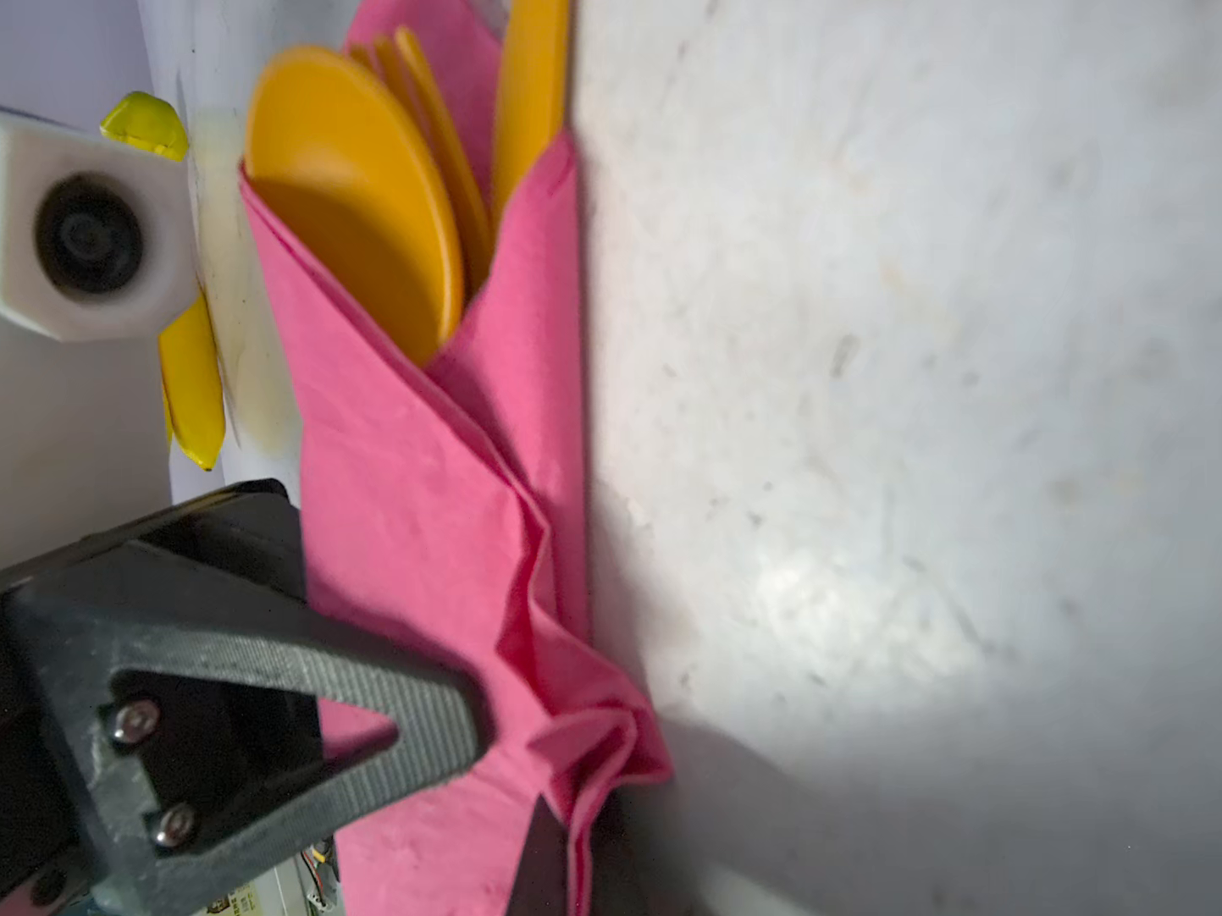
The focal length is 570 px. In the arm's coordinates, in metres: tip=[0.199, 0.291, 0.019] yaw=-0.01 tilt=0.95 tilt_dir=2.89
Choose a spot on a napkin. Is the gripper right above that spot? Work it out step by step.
Napkin: pixel (443, 459)
Going straight down, the gripper lands at: (603, 792)
Gap right in the picture: about -0.015 m
Gap up in the picture: about 0.056 m
Picture right, in the arm's axes = (cos(yaw), sin(yaw)) = (cos(-0.01), sin(-0.01)) = (1.000, -0.010)
Picture up, in the arm's axes = (-sin(yaw), cos(yaw)) = (0.010, 1.000)
Move = gap right * picture right + gap up * picture up = -0.015 * (1.000, -0.010) + 0.056 * (0.010, 1.000) = (-0.014, 0.056) m
New position = tip + move = (0.199, 0.291) + (-0.014, 0.056) = (0.185, 0.347) m
Distance to move = sqrt((-0.014)^2 + 0.056^2) = 0.058 m
Lined up (within 0.02 m)? 0.058 >= 0.02, so no
